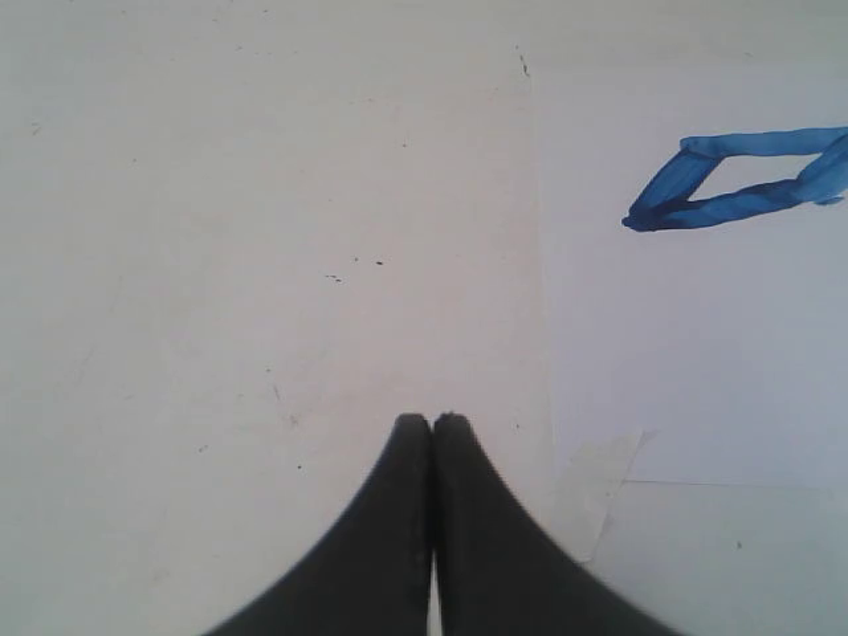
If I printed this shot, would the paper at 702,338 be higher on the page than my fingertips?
Yes.
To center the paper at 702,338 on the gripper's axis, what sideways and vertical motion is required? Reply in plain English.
Move 0.12 meters to the right and 0.05 meters down.
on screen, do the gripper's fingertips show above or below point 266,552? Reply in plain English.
The gripper's fingertips appear above point 266,552 in the 2D image.
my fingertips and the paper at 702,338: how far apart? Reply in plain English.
Something like 0.20 meters.
